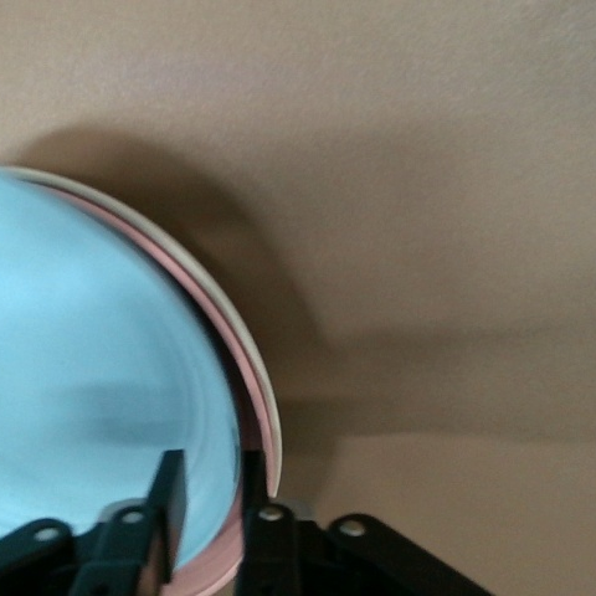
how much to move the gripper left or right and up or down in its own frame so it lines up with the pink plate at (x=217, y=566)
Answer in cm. Right: 0.1 cm, down: 4.3 cm.
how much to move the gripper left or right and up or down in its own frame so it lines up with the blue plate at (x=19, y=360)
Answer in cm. Left: 8.0 cm, up: 3.2 cm.
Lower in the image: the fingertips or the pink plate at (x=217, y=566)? The pink plate at (x=217, y=566).
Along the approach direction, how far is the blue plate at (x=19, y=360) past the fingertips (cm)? 3.3 cm.
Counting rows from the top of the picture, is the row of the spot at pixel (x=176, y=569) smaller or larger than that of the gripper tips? Larger.
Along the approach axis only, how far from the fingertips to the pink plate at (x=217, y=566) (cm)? 1.2 cm.
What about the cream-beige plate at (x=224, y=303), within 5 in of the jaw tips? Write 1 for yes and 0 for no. 1
